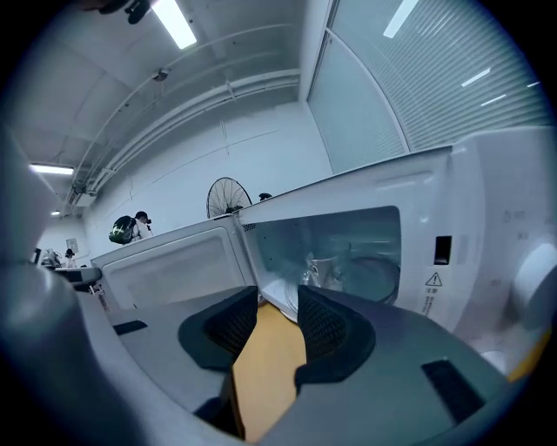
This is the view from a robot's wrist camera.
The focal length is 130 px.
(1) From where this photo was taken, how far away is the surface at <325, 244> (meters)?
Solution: Looks like 0.440 m.
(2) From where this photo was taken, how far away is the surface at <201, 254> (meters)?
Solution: Looks like 0.256 m.
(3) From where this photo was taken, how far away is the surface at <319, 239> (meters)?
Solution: Looks like 0.451 m.
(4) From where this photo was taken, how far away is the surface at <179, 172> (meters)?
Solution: Looks like 1.853 m.
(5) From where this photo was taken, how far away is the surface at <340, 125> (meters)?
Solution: Looks like 1.042 m.
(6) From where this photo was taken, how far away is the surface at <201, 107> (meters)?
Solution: Looks like 1.366 m.
